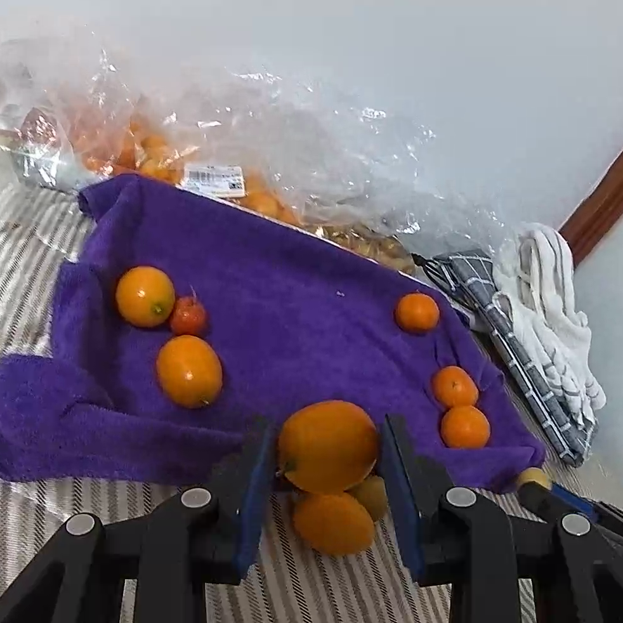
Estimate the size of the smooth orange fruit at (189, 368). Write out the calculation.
Physical size ≈ 3.5 cm
Edge pixels: (189, 335), (189, 408)
Apparent size = 408 - 335 = 73 px
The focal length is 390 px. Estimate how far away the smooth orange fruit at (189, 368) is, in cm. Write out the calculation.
Depth = focal length * physical size / apparent size = 390 * 3.5 / 73 = 18.7 cm
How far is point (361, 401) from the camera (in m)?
0.26
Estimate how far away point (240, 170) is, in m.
0.35
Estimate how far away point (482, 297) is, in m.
0.46
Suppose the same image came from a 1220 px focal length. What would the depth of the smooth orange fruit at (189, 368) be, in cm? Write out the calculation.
Depth = focal length * physical size / apparent size = 1220 * 3.5 / 73 = 58.5 cm
